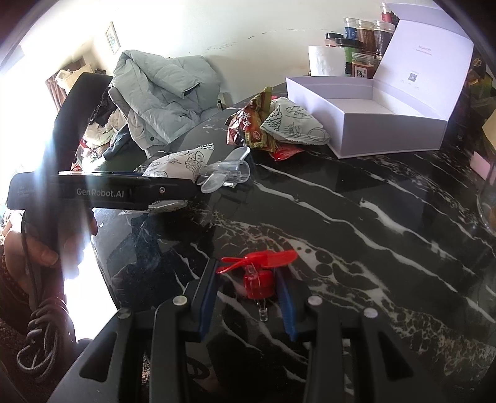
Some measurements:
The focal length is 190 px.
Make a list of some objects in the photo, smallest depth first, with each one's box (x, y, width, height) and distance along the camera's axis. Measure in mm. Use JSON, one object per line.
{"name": "white snack packet", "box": [260, 97, 70, 48], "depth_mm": 197}
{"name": "gray puffer jacket", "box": [113, 50, 107, 100], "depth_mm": 677}

